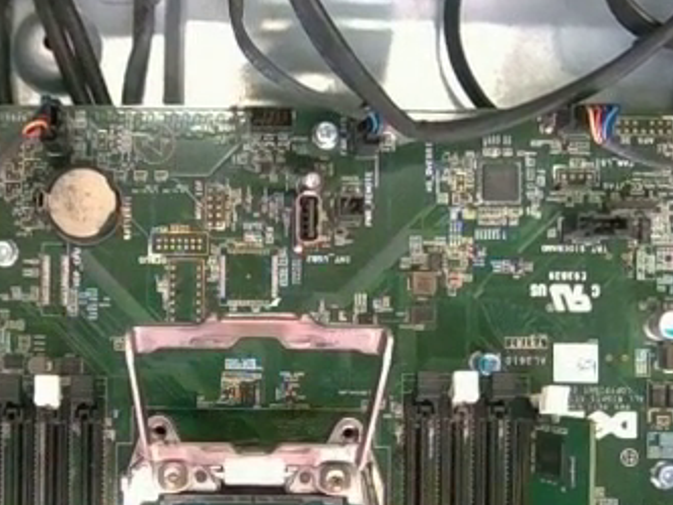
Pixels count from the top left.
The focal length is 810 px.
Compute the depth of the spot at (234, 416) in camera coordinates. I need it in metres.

0.230

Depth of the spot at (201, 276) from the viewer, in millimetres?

235

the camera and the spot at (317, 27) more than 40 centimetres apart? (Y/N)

N.

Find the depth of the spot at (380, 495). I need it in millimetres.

231

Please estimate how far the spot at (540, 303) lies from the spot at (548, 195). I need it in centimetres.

3.2

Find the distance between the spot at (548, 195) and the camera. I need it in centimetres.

25.1

